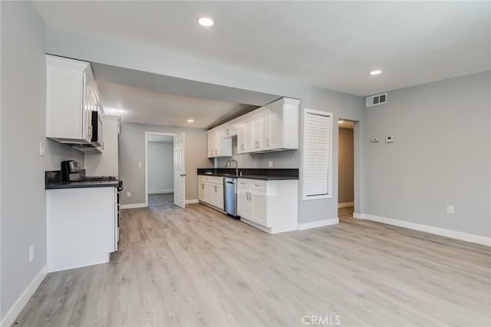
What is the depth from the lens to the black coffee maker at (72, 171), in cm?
297.7
